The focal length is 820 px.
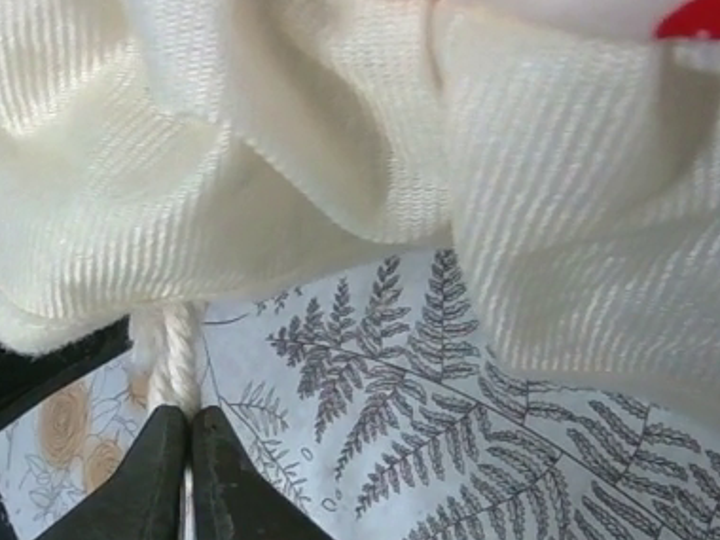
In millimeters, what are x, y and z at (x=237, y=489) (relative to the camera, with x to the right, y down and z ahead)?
(-15, 27, 98)

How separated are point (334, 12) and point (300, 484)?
17.5 centimetres

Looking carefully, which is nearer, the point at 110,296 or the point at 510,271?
the point at 510,271

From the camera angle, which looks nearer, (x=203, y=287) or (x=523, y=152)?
(x=523, y=152)

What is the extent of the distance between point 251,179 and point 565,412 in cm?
12.0

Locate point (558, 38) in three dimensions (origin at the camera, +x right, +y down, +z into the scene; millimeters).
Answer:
(15, -18, 68)

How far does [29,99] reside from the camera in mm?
95

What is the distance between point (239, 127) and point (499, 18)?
0.03 m

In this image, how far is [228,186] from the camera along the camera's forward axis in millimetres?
98

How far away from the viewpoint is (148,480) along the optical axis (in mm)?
99

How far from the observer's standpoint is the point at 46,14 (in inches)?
3.47

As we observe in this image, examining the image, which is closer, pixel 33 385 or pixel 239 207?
pixel 239 207

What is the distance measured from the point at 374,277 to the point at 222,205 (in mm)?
142

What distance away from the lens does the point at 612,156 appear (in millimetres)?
73

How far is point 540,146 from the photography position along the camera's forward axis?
0.244 feet

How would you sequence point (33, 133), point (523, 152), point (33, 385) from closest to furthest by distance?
point (523, 152) → point (33, 133) → point (33, 385)

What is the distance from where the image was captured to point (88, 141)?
97mm

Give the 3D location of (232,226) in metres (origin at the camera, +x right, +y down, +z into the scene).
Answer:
(-0.016, -0.005, 0.103)

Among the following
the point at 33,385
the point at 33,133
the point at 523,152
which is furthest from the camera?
the point at 33,385

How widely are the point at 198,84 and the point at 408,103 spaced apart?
0.02 m

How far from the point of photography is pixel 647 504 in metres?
0.18

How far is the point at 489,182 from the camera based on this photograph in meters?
0.08
